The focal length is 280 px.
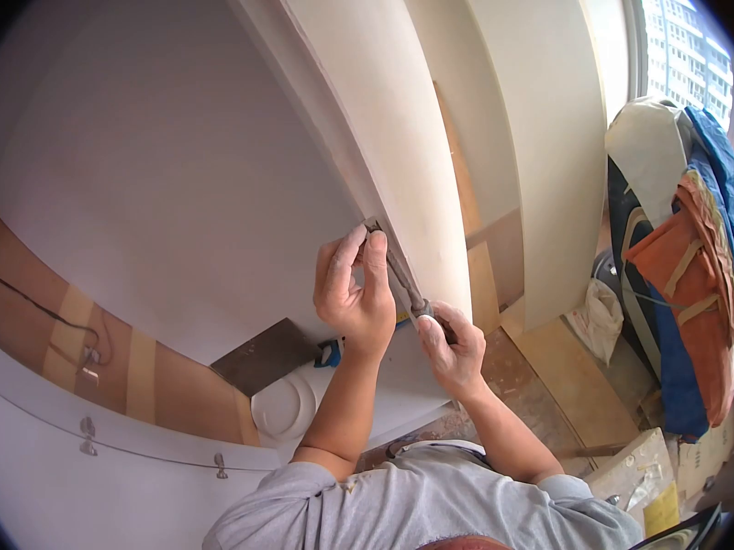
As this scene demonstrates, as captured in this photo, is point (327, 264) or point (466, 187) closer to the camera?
point (327, 264)

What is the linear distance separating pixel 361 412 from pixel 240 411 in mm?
1211

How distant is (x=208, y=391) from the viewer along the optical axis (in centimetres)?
113.9

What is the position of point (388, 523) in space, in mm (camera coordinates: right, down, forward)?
(22, 234, 189)

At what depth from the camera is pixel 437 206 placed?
29.8 cm

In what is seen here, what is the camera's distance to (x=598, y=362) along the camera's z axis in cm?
117.6

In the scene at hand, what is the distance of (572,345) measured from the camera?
1.303 metres

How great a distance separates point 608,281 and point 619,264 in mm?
465

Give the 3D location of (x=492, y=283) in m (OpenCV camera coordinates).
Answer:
(0.637, 0.041, 1.343)

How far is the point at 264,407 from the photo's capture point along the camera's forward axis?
132.4 cm

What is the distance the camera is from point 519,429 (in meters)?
0.346

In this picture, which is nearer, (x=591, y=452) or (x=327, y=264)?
(x=327, y=264)

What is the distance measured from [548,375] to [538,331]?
0.285m

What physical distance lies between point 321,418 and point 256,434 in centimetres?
121.0

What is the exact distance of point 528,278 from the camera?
47.30 inches

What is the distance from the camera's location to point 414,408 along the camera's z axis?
4.086 feet

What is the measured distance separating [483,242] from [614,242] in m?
0.721

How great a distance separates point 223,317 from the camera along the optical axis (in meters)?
1.263

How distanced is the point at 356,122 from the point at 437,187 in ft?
0.415

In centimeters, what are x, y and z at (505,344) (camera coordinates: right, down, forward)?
(84.7, 41.5, 154.2)

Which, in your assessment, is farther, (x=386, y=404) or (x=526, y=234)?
(x=386, y=404)
